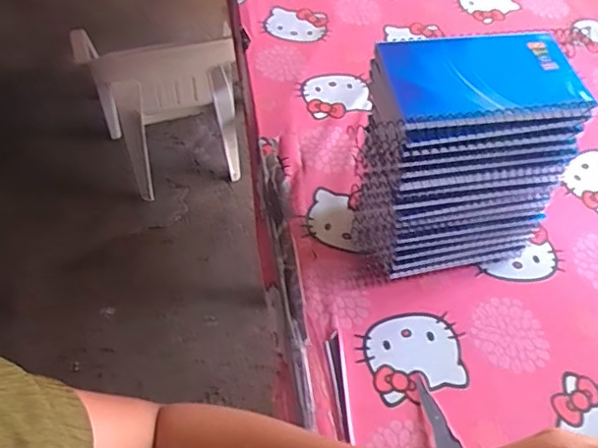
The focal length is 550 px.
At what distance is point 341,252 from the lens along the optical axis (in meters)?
0.505

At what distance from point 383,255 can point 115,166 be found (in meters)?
1.451

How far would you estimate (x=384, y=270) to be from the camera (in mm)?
475

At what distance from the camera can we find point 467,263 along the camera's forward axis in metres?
0.496

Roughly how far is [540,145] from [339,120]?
0.847 feet

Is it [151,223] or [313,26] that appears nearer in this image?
[313,26]

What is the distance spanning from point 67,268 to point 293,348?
53.45 inches

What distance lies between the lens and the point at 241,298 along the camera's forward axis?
4.680ft

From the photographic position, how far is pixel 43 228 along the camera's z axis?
65.26 inches

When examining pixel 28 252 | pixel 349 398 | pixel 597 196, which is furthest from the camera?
pixel 28 252

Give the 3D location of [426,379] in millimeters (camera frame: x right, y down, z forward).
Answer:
(101, 123, 437)

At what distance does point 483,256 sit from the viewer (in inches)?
19.58

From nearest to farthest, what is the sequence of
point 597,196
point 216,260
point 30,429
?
point 30,429
point 597,196
point 216,260

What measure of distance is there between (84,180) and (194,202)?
346 millimetres

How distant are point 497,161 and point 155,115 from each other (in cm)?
116.0

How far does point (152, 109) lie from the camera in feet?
4.598

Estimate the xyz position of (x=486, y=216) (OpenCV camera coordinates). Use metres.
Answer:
(0.151, -0.006, 0.445)

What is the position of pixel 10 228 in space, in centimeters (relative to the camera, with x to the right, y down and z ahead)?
(-87.9, 1.3, 168.2)

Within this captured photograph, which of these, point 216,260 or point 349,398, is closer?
point 349,398

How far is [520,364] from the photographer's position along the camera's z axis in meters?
0.451

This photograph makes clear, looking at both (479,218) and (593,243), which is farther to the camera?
(593,243)

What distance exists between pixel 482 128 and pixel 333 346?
0.206 meters

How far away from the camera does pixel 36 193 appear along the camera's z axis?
168.9 centimetres
